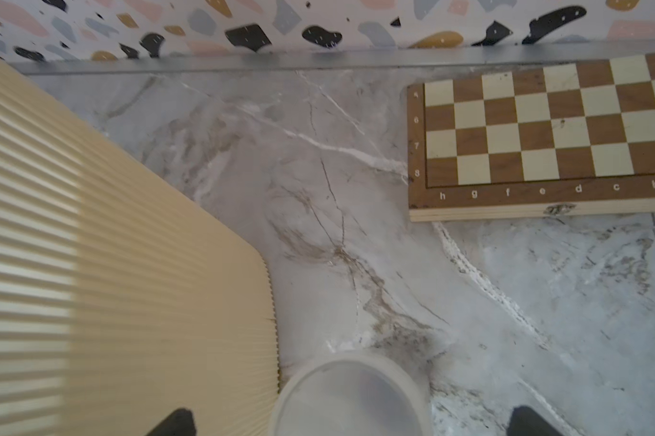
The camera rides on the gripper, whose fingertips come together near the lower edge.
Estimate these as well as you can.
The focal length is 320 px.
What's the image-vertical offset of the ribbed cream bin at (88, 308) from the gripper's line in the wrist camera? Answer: 0.014 meters up relative to the gripper axis.
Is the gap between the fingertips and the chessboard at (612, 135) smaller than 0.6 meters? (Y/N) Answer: Y.
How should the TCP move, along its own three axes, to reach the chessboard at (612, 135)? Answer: It's 0.203 meters right, 0.045 meters up and 0.201 meters forward.
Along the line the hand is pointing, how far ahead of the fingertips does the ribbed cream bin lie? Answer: Close to 0.033 meters.
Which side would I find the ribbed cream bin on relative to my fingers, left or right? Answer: left
